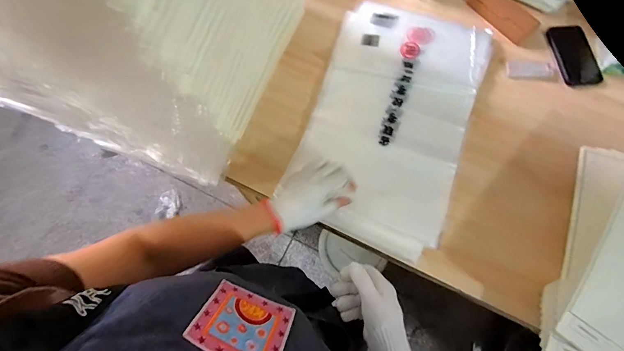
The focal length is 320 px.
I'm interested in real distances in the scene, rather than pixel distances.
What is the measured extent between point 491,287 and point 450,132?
0.286 metres

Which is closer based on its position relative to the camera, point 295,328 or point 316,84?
point 295,328

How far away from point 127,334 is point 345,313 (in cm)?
31.3

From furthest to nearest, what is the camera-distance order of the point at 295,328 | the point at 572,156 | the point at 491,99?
1. the point at 491,99
2. the point at 572,156
3. the point at 295,328

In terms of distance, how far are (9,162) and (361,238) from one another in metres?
1.853

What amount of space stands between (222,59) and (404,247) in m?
0.428

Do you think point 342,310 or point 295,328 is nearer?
point 295,328

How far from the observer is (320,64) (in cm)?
70.3

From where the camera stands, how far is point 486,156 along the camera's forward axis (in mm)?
623

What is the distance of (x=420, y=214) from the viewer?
0.578 metres

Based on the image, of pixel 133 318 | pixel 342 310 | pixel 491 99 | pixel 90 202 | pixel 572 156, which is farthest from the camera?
pixel 90 202

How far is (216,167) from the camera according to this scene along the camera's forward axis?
0.576 m

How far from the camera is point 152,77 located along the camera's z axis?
303mm

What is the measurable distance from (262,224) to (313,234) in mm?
936

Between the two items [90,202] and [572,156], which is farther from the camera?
[90,202]

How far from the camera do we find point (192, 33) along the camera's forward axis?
0.354 m

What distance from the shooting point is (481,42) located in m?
0.678

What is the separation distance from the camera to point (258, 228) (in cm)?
47.6

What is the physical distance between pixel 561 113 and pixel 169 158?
2.352 feet

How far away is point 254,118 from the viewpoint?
649 millimetres

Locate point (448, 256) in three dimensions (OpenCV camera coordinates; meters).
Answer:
(0.243, 0.143, 0.572)

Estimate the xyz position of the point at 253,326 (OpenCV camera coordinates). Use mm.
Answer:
(-54, 138, 295)

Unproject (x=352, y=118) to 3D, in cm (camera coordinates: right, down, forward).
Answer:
(8.0, -11.3, 64.0)
